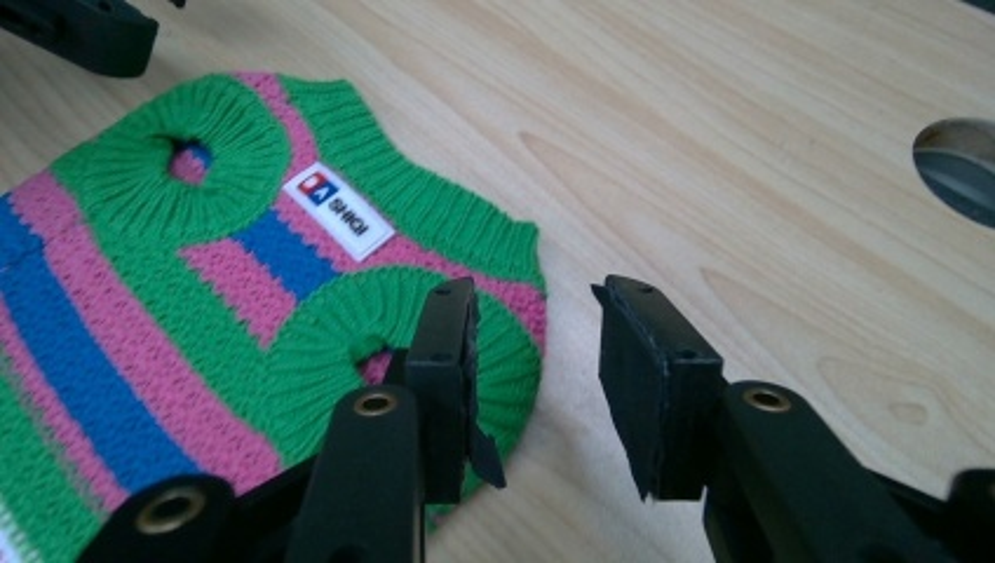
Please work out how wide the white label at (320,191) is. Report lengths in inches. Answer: 0.6 in
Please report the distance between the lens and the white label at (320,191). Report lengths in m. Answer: 0.159 m
